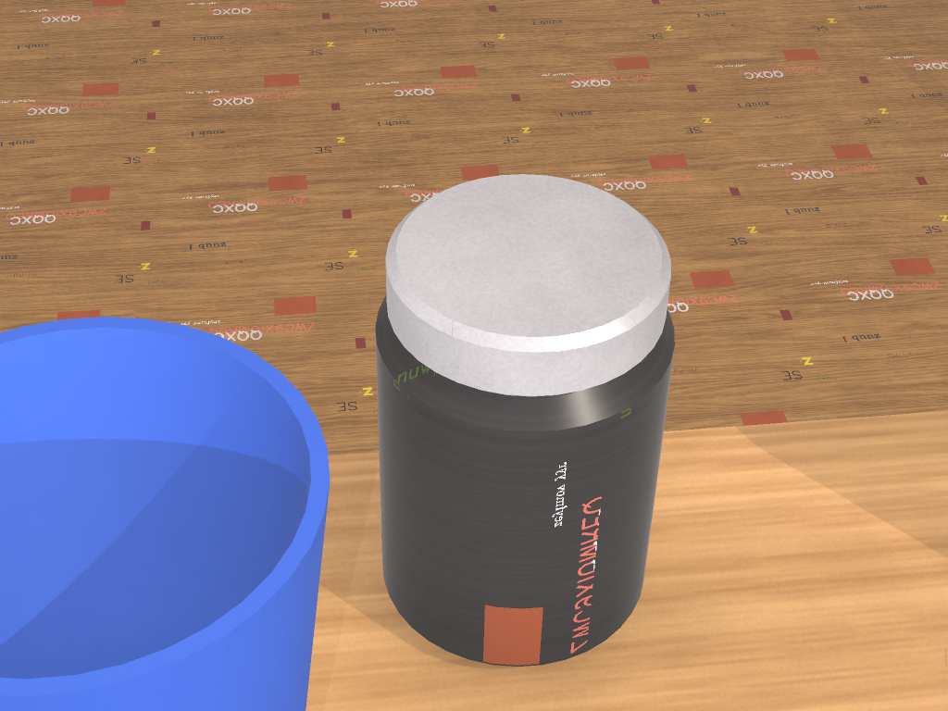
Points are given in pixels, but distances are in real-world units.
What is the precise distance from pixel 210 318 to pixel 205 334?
4.553ft

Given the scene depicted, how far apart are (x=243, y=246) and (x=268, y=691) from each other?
1.513 metres

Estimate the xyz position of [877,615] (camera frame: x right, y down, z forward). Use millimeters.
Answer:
(94, 61, 376)

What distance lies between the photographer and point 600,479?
323mm

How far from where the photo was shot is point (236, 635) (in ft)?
0.774

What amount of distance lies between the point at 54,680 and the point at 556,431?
0.116 m

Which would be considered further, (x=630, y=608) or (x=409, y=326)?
(x=630, y=608)

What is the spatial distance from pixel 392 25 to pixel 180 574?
185.3 cm

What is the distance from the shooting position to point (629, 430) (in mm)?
319

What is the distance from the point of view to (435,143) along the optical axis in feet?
6.234

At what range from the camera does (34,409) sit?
11.44 inches

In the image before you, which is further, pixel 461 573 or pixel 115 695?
pixel 461 573

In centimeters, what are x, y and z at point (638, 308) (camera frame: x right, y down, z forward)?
(3.1, -0.9, 30.6)

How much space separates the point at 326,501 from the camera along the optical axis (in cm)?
25.4

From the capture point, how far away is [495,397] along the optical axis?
0.310m

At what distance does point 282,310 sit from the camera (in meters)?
1.665

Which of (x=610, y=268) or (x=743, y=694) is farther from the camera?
(x=743, y=694)
